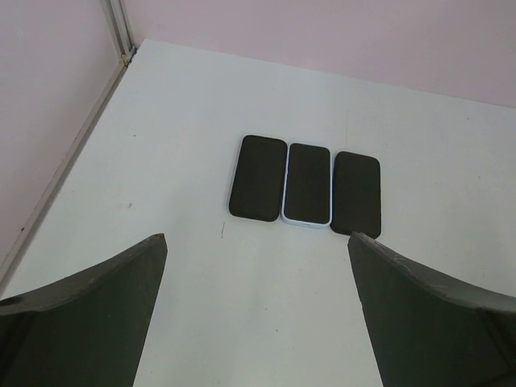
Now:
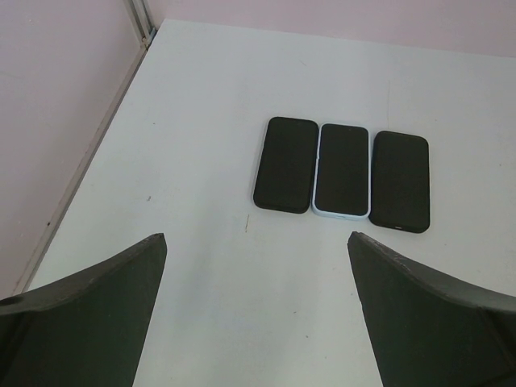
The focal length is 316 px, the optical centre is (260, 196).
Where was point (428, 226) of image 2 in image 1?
[379, 234]
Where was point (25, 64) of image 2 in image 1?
[13, 74]
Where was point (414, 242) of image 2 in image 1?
hidden
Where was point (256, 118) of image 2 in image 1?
[231, 136]
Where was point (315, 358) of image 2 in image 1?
[284, 349]
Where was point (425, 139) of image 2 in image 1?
[377, 160]
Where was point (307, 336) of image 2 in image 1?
[277, 330]
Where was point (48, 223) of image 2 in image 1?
[22, 229]
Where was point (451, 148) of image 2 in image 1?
[398, 168]
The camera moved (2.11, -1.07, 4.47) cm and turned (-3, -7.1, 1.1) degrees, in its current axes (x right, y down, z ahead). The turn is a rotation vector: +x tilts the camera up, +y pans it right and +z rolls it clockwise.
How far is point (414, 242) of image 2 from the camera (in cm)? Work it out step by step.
Same point in image 1: hidden, so can't triangulate
Depth ≈ 39.9 cm
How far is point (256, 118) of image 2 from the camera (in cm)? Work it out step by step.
Same point in image 1: (231, 136)
Lens distortion: small
Without the rotation = (231, 136) rotated by (3, 7.1, -1.1) degrees = (269, 119)
Parallax in x = 269 − 256 = 13 px
Pixels from centre = 269 − 260 = 9 px
Depth = (focal length × move right − pixels from centre × move ahead) / parallax = (316 × 2.11 − 9 × 4.47) / 13 = (666.76 − 40.23) / 13 = 626.53 / 13 = 48.2 cm
